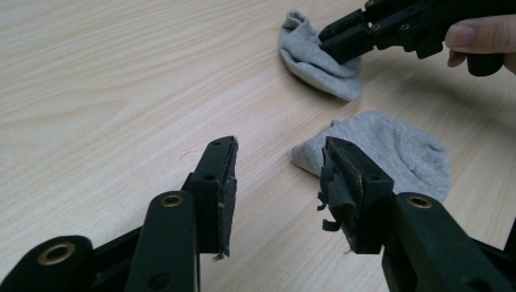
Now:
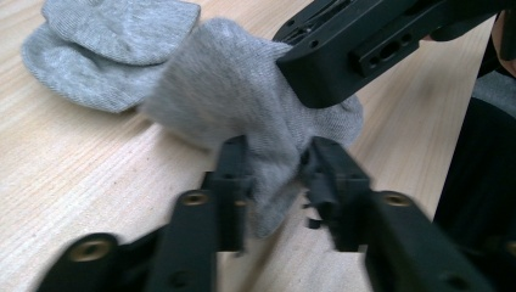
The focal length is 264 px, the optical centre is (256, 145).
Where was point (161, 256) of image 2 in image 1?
on the gripper
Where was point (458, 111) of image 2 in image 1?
out of view
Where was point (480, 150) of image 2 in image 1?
out of view
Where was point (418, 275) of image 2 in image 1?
on the gripper
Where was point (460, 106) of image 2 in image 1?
out of view
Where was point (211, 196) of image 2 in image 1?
on the gripper
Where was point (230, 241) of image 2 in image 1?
on the gripper
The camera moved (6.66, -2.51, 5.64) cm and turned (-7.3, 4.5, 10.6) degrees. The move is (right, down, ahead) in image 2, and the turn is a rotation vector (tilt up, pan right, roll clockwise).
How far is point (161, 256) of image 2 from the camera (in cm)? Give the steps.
In image 1: it moves with the camera, so can't triangulate
Depth ≈ 5.0 cm
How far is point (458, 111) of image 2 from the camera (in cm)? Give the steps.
In image 1: out of view, so can't triangulate
Depth ≈ 17.4 cm
